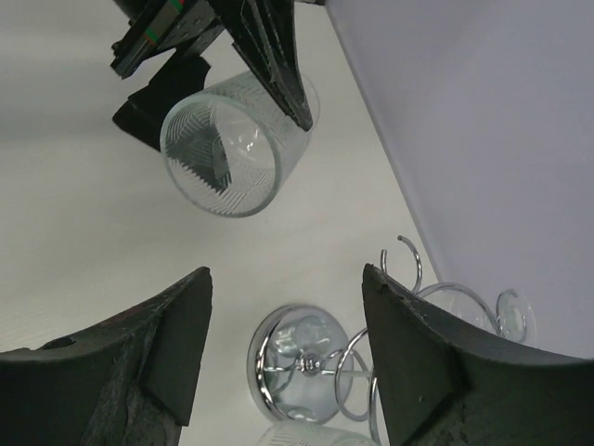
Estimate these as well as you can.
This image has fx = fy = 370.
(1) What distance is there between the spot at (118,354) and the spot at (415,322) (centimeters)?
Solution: 6.7 cm.
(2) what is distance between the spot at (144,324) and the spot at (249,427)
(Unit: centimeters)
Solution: 37.3 cm.
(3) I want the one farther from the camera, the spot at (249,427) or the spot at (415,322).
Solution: The spot at (249,427).
